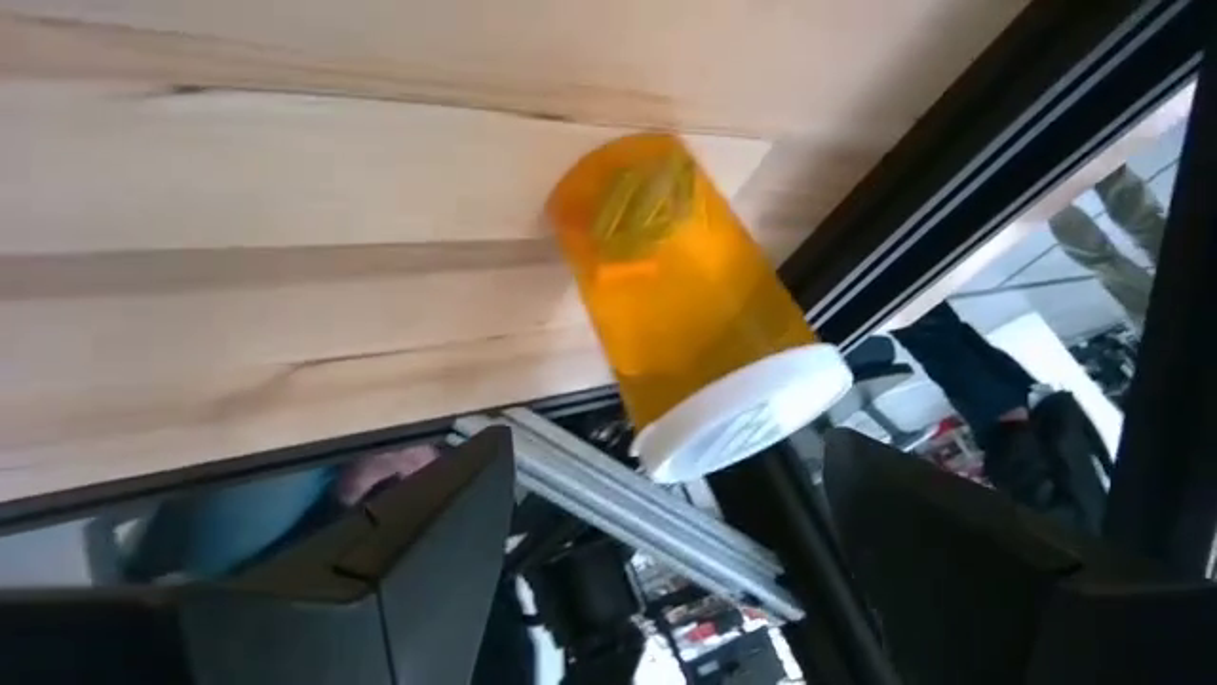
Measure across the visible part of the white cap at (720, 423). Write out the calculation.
Actual size ≈ 4.2 cm
Edge pixels: (644, 462), (844, 362)
Size in the image = √((844 - 644)² + (462 - 362)²) = 224 px
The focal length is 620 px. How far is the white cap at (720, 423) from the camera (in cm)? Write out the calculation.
Depth = focal length · actual size / size in the image = 620 · 4.2 / 224 = 11.6 cm
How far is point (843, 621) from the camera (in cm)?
21.8
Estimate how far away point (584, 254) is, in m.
0.137
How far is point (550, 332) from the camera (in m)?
0.209
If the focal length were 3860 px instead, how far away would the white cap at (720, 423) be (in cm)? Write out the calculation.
Depth = focal length · actual size / size in the image = 3860 · 4.2 / 224 = 72.4 cm
